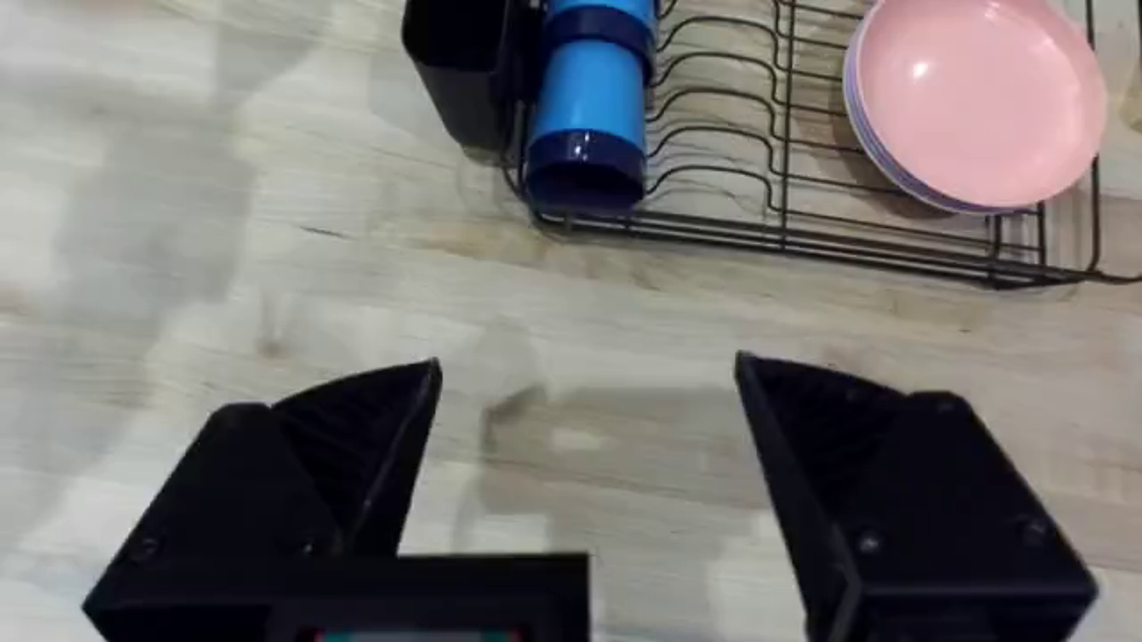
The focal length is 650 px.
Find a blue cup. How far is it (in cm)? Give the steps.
Position in the image: (609, 161)
Edge pixels: (583, 206), (593, 39)
Size in the image = sqrt((593 - 583)^2 + (206 - 39)^2) = 167 px
Real size: about 10.2 cm
Depth = focal length * real size / size in the image = 650 * 10.2 / 167 = 39.7 cm
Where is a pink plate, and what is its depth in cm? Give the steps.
Position in the image: (982, 86)
Edge pixels: (862, 103), (1105, 103)
Size in the image = 1105 - 862 = 243 px
Real size: about 16.4 cm
Depth = focal length * real size / size in the image = 650 * 16.4 / 243 = 43.9 cm
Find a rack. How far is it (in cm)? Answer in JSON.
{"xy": [768, 184], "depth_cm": 47.6}
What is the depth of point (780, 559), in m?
0.43
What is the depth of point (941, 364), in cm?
46.3
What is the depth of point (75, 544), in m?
0.40
